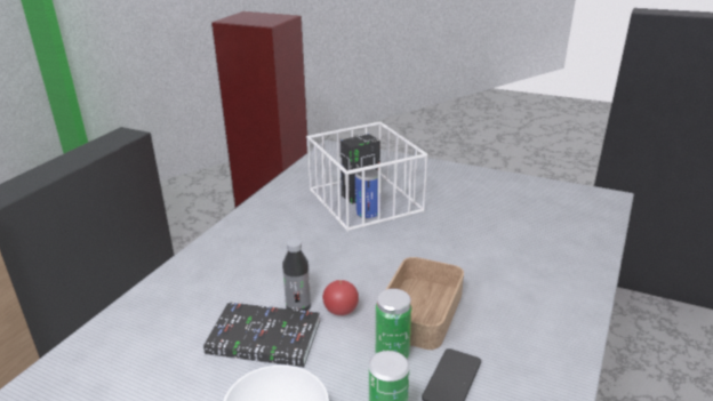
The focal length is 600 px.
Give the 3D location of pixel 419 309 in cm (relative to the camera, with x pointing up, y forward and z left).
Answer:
(-22.9, 126.0, -13.3)

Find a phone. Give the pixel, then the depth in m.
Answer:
(451, 381), 1.073 m

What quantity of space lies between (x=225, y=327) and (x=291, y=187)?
0.655 metres

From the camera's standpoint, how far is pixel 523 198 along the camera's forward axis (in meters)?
1.692

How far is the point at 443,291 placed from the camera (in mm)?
1312

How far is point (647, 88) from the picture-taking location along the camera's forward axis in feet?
7.970

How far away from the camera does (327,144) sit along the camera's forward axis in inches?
80.36

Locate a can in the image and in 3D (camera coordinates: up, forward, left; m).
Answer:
(389,387), at (-0.294, 0.933, -0.051)

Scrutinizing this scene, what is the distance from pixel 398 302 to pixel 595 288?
0.514 m

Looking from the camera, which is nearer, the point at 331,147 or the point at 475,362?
the point at 475,362

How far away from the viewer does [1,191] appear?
2.046 m

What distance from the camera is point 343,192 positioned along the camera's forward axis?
5.562 ft

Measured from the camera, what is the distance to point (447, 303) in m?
1.277

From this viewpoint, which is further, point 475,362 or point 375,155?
point 375,155

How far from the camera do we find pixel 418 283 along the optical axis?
1338 millimetres

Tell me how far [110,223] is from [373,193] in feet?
4.442

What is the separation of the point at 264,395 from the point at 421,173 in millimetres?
986

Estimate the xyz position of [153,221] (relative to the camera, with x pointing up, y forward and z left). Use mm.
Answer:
(-92, 2639, 912)

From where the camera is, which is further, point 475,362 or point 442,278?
point 442,278
